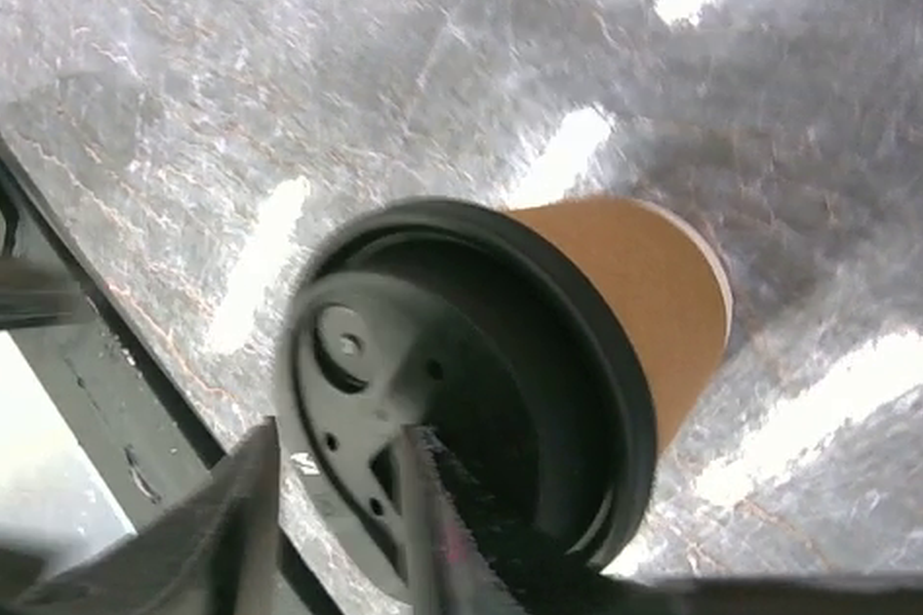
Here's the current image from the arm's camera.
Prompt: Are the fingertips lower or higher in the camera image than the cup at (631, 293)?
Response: lower

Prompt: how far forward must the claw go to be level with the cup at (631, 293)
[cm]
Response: 2.3 cm

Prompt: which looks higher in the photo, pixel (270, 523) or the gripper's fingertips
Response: the gripper's fingertips

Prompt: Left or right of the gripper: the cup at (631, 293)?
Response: right

